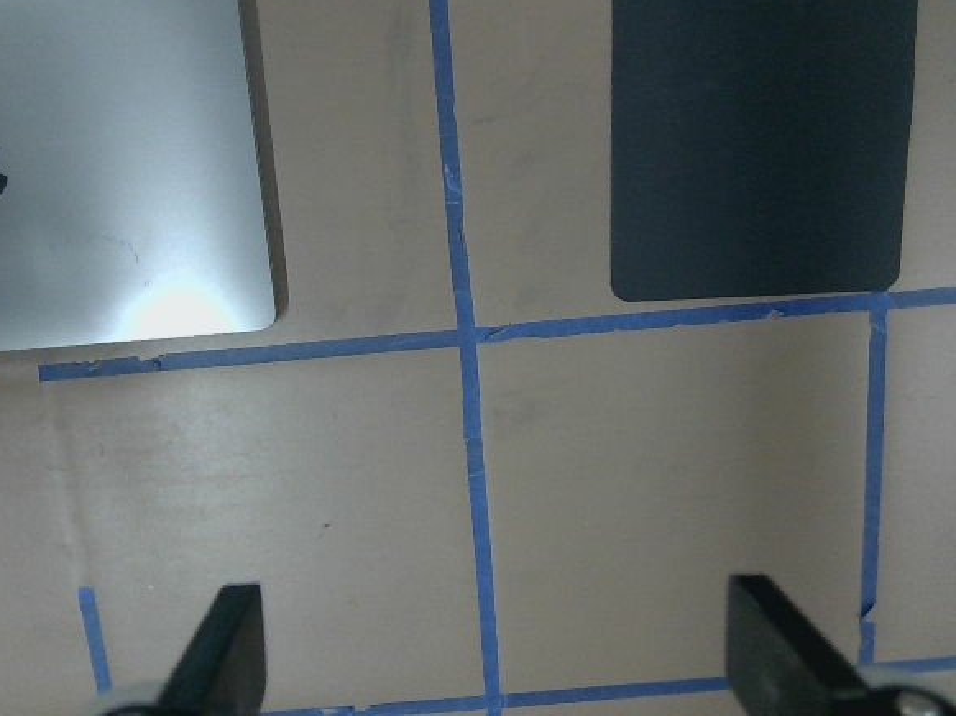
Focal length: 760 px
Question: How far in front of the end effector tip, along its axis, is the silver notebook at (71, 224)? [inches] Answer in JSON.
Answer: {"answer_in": 10.7}

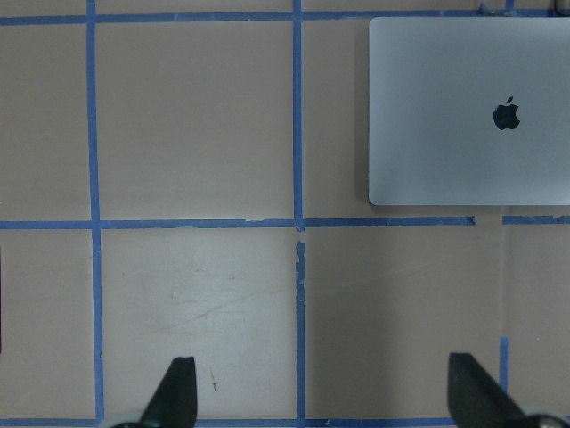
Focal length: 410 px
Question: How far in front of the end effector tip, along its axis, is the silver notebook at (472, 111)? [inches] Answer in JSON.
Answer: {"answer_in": 13.1}

